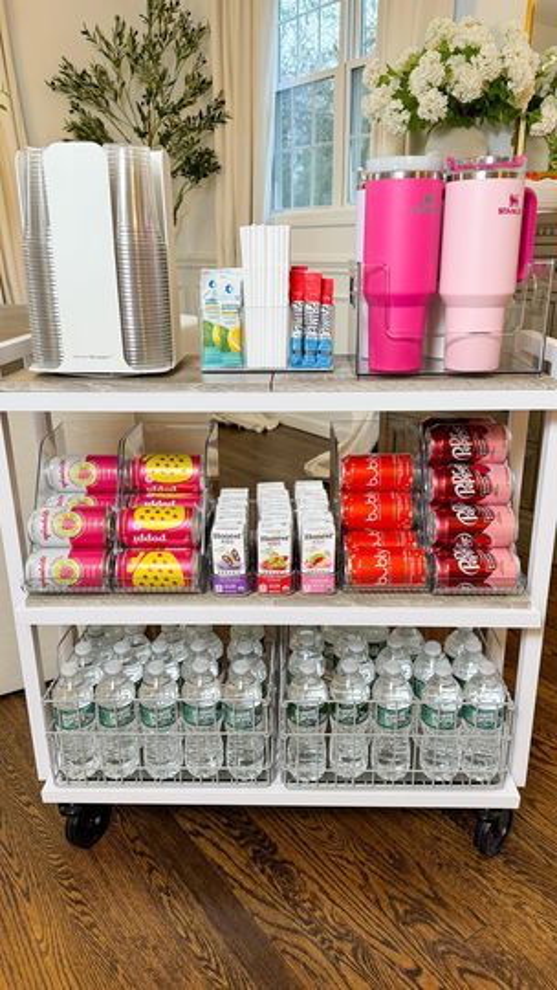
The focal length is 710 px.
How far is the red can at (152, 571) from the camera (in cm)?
109.6
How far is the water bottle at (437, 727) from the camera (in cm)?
116.5
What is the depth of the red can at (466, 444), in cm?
112.4
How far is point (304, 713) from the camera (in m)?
1.185
